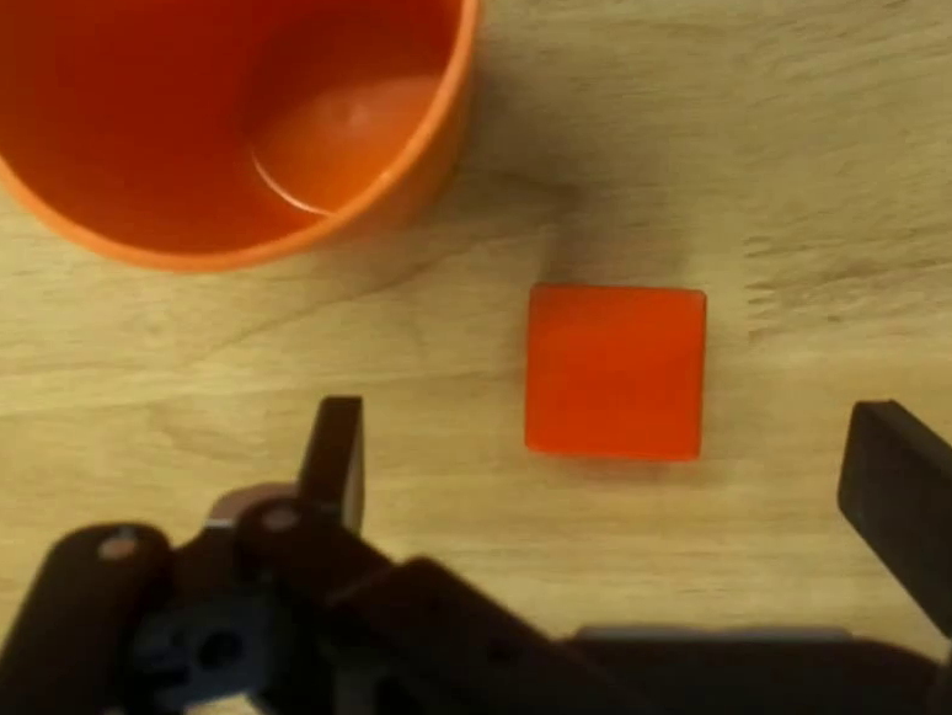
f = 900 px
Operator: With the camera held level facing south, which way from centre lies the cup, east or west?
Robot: east
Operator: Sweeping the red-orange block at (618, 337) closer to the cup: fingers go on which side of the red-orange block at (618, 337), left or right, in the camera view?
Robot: right
